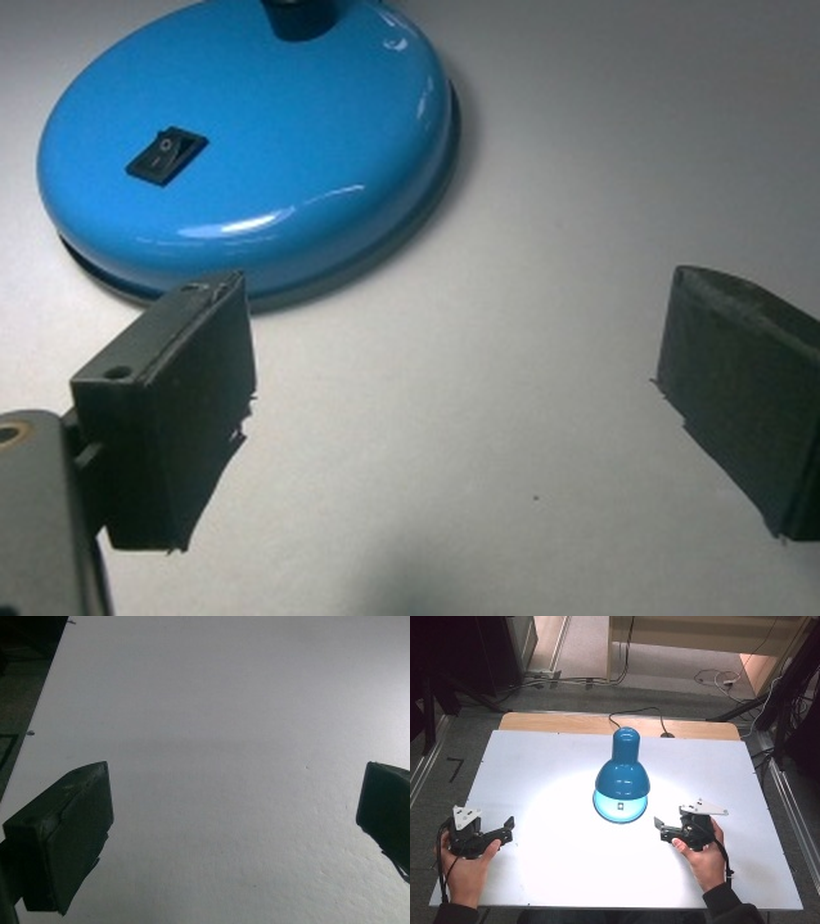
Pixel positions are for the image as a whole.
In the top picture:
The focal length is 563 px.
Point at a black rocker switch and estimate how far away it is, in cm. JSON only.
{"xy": [166, 155], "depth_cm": 16.6}
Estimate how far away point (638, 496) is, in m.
0.13
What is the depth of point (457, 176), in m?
0.19
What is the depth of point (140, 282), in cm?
16.0
